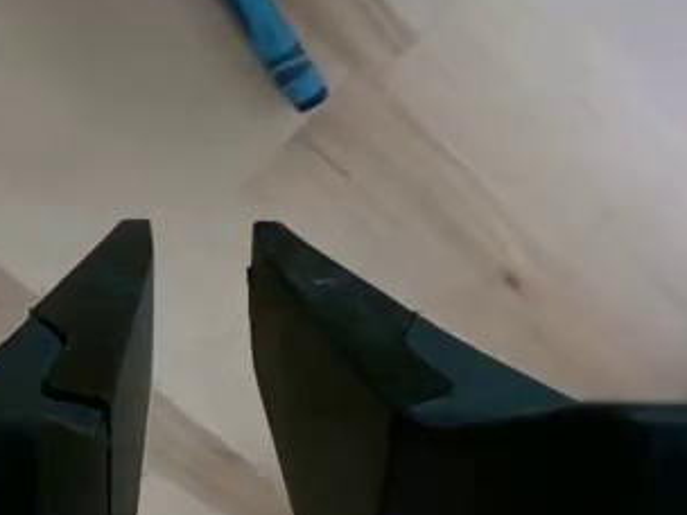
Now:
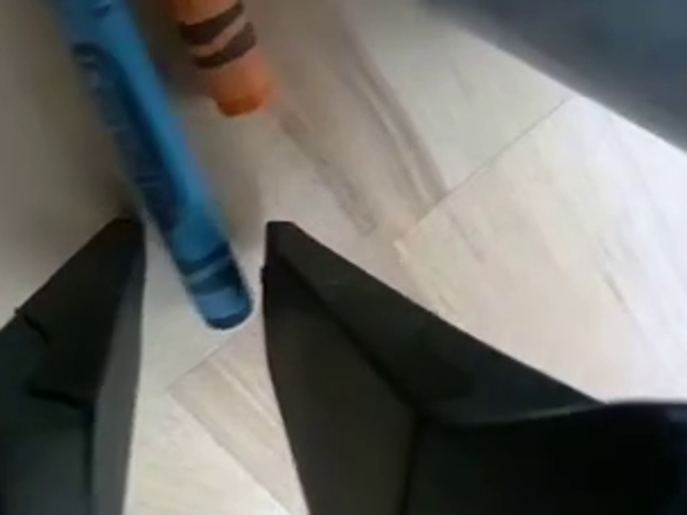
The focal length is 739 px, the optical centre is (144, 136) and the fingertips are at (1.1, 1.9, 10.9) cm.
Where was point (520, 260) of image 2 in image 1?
[493, 87]
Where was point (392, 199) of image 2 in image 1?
[372, 46]
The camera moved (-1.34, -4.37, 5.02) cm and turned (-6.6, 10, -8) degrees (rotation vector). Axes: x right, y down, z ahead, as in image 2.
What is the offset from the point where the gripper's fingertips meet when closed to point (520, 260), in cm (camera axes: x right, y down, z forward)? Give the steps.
Same point in image 1: (493, 87)
Lens distortion: small
Without the rotation = (493, 87) rotated by (6.6, -10, 8) degrees = (358, 45)
Disparity in y = 45 - 260 = -215 px
Pixels from centre = 45 - 136 = -91 px
Depth = (focal length × move down - pixels from centre × move ahead) / disparity = (739 × (-4.37) - (-91) × 5.02) / (-215) = (-3229.43 - (-456.82)) / (-215) = -2772.61 / (-215) = 12.9 cm
Right of the camera = (x - centre x) × depth / focal length = (520 - 144) × 12.9 / 739 = 6.6 cm
Down from the camera = (y - centre y) × depth / focal length = (260 - 136) × 12.9 / 739 = 2.2 cm
From the fingertips = (right, down, depth) - fingertips = (6.6, 2.2, 12.9) - (1.1, 1.9, 10.9) = (5.5, 0.3, 2.0) cm
If I closed now, would that point be between the fingertips? no
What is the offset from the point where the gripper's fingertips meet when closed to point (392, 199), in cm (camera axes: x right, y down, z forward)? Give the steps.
Same point in image 1: (372, 46)
Lens distortion: small
Without the rotation = (372, 46) rotated by (6.6, -10, 8) degrees = (256, -13)
Disparity in y = -13 - 199 = -212 px
Pixels from centre = -13 - 136 = -149 px
Depth = (focal length × move down - pixels from centre × move ahead) / disparity = (739 × (-4.37) - (-149) × 5.02) / (-212) = (-3229.43 - (-747.98)) / (-212) = -2481.45 / (-212) = 11.7 cm
Right of the camera = (x - centre x) × depth / focal length = (392 - 144) × 11.7 / 739 = 3.9 cm
Down from the camera = (y - centre y) × depth / focal length = (199 - 136) × 11.7 / 739 = 1.0 cm
From the fingertips = (right, down, depth) - fingertips = (3.9, 1.0, 11.7) - (1.1, 1.9, 10.9) = (2.8, -0.9, 0.8) cm
If I closed now, would that point be between the fingertips? maybe
